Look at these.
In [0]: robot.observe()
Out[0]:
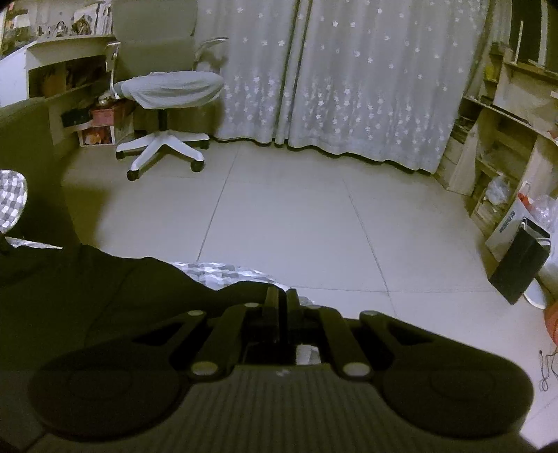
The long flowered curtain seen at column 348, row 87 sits 1.33 m from the camera.
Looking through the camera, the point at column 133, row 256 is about 0.73 m away.
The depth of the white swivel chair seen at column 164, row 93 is 0.88 m.
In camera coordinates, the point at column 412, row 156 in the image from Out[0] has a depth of 1.59 m.
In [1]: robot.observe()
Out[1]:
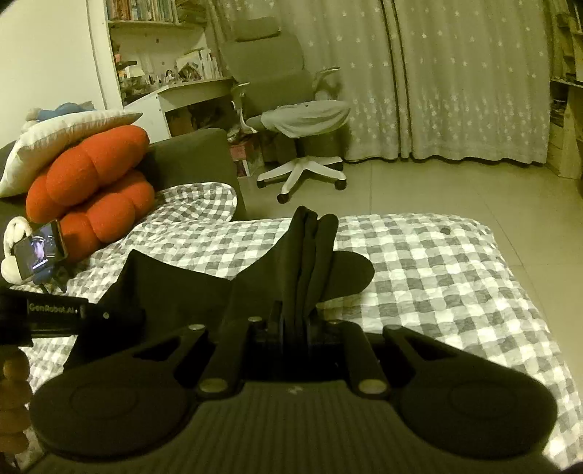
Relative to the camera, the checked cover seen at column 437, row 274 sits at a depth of 0.26 m.
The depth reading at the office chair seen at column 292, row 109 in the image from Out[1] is 1.23 m.
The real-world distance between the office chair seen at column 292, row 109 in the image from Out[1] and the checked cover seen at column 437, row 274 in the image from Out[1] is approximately 1.20 m.
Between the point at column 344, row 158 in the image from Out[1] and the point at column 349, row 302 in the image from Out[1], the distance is 1.66 m.
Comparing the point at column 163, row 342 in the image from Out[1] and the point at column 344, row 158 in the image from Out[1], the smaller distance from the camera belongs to the point at column 163, row 342 in the image from Out[1].
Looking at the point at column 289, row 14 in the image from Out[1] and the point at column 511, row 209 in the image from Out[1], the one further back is the point at column 289, row 14 in the image from Out[1].
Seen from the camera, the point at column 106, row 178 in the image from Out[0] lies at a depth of 1.06 m.
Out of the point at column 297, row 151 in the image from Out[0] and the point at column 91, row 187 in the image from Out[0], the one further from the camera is the point at column 297, row 151 in the image from Out[0].
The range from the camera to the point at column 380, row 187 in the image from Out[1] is 1.41 m.
